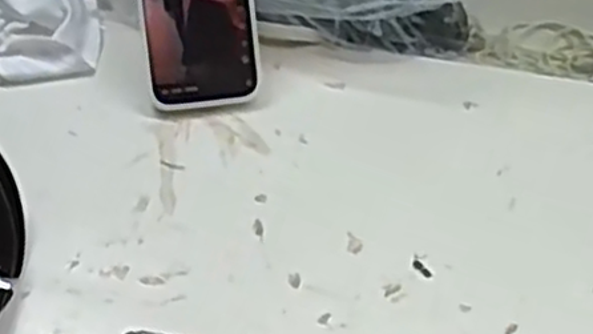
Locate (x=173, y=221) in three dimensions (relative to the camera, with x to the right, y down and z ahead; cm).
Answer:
(-7.9, 3.5, 57.8)

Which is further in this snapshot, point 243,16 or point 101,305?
point 243,16

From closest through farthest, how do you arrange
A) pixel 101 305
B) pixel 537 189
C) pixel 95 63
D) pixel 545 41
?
pixel 101 305
pixel 537 189
pixel 95 63
pixel 545 41

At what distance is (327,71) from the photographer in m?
0.676

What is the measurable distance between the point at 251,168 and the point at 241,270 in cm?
8.5

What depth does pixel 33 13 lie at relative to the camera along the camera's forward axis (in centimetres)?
68.2

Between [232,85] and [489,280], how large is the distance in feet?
0.730

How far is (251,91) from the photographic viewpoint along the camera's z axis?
64.6 centimetres

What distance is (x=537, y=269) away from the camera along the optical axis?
564 mm

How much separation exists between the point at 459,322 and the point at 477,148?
0.468 feet

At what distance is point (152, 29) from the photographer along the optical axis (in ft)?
2.063

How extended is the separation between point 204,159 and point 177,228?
0.062m

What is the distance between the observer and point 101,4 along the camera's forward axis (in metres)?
0.713

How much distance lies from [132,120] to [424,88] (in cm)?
21.2

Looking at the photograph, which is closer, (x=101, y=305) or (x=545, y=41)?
(x=101, y=305)

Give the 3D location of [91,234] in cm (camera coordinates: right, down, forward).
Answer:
(-12.9, 4.3, 56.2)

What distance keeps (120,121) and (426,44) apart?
0.247 meters

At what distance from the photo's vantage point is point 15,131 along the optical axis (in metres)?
0.617

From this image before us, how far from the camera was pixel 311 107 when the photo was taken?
0.649m

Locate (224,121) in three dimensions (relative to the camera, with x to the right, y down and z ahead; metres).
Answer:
(-0.051, -0.032, 0.636)

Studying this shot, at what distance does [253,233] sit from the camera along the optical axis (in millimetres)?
573

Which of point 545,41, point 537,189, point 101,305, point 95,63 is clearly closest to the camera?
point 101,305

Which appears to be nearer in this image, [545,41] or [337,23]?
[337,23]
